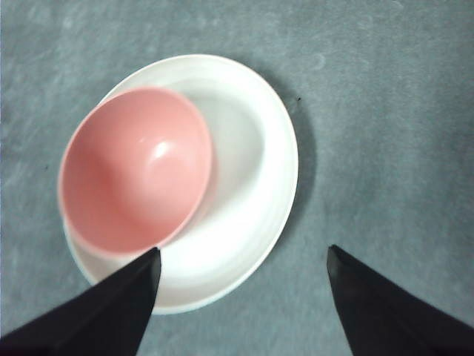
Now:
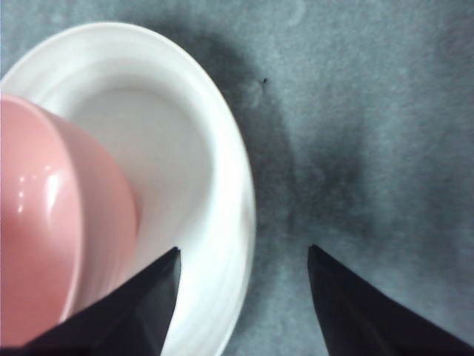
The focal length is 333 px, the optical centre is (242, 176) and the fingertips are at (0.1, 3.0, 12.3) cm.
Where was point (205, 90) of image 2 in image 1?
[265, 97]
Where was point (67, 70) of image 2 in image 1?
[165, 81]
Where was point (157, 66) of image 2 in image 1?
[230, 84]
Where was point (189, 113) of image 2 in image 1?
[248, 114]
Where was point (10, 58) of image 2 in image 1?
[108, 71]
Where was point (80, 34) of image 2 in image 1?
[182, 60]
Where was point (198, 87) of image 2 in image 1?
[260, 96]
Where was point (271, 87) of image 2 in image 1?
[303, 102]
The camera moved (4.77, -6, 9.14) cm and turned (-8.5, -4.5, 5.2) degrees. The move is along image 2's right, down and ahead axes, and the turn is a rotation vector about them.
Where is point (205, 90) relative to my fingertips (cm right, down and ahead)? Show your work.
Same point in image 1: (265, 97)
Lens distortion: small
With the camera's turn undone = (265, 97) rotated by (8.5, 4.5, -5.2) degrees = (283, 39)
Shift in x = 283 - 205 = 78 px
Pixels from centre = 283 - 242 = 41 px
Depth = (focal length × move right - pixels from centre × move ahead) / shift = (333 × 4.77 - 41 × 9.14) / 78 = (1588.41 - 374.74) / 78 = 1213.67 / 78 = 15.6 cm
Right of the camera = (x - centre x) × depth / focal length = (205 - 242) × 15.6 / 333 = -1.7 cm
Down from the camera = (y - centre y) × depth / focal length = (90 - 176) × 15.6 / 333 = -4.0 cm
Offset = (right, down, depth) - fingertips = (-1.7, -4.0, 15.6) - (0.1, 3.0, 12.3) = (-1.8, -7.0, 3.3) cm
Between the fingers? no
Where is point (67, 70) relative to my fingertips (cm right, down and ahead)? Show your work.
Same point in image 1: (165, 81)
Lens distortion: small
With the camera's turn undone = (165, 81) rotated by (8.5, 4.5, -5.2) degrees = (178, 34)
Shift in x = 178 - 67 = 111 px
Pixels from centre = 178 - 242 = -64 px
Depth = (focal length × move right - pixels from centre × move ahead) / shift = (333 × 4.77 - (-64) × 9.14) / 111 = (1588.41 - (-584.96)) / 111 = 2173.37 / 111 = 19.6 cm
Right of the camera = (x - centre x) × depth / focal length = (67 - 242) × 19.6 / 333 = -10.3 cm
Down from the camera = (y - centre y) × depth / focal length = (70 - 176) × 19.6 / 333 = -6.2 cm
Offset = (right, down, depth) - fingertips = (-10.3, -6.2, 19.6) - (0.1, 3.0, 12.3) = (-10.4, -9.2, 7.3) cm
Between the fingers? no
